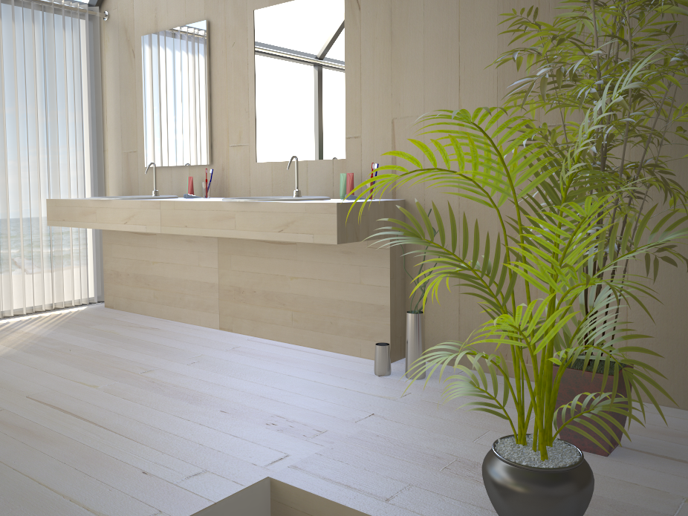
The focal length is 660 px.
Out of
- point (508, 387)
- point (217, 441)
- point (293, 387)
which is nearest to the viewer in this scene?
point (508, 387)

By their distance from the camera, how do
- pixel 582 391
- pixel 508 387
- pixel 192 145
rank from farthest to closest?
pixel 192 145 → pixel 582 391 → pixel 508 387

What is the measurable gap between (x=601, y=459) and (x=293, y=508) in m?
0.95

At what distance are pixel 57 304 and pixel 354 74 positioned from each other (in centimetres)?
263

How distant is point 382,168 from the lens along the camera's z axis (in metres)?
1.42

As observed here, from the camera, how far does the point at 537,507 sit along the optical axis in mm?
1507

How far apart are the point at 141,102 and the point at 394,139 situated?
2075 mm

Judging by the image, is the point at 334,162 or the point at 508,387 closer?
the point at 508,387

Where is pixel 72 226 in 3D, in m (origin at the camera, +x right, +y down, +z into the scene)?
(-1.69, -0.19, 4.05)

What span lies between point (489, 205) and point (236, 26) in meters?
2.68

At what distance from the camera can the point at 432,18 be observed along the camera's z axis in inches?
118

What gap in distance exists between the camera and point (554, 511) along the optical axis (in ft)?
4.94

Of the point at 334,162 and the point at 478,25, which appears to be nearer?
the point at 478,25

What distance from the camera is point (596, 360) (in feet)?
4.57

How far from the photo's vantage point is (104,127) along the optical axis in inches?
184

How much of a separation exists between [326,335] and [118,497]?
65.2 inches

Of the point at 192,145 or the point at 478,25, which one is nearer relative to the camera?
the point at 478,25

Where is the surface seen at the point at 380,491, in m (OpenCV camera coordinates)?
(0.10, 0.65, 1.86)

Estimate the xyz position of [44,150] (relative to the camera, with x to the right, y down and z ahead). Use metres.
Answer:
(-1.97, -0.71, 4.26)

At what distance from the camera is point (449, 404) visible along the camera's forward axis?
258 centimetres

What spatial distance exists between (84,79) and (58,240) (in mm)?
1129

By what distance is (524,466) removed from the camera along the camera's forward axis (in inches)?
60.2

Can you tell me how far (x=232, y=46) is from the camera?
380cm
